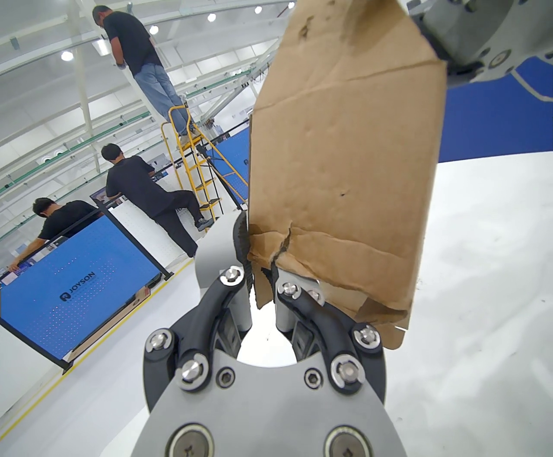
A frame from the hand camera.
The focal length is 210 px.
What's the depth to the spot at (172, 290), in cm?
229.6 centimetres
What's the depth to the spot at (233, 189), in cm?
306.3 centimetres
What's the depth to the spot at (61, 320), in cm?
198.5 centimetres
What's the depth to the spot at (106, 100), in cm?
478.2 centimetres
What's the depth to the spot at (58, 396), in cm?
167.8 centimetres
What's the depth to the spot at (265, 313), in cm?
42.5 centimetres
